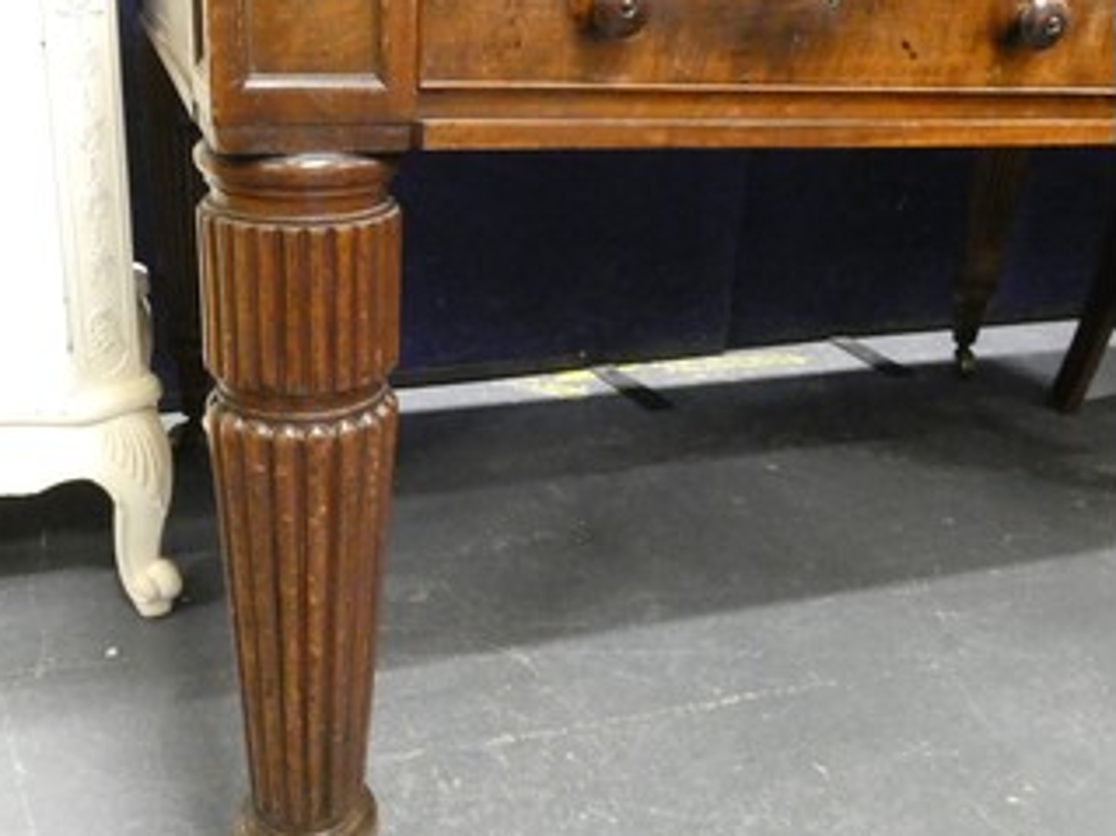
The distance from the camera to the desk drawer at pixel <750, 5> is 89 centimetres.
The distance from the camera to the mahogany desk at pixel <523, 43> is 84 centimetres.
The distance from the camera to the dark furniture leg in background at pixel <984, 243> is 222 centimetres.
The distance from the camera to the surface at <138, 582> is 146 centimetres.
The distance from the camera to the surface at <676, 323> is 238 centimetres.
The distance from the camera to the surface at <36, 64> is 129 centimetres.
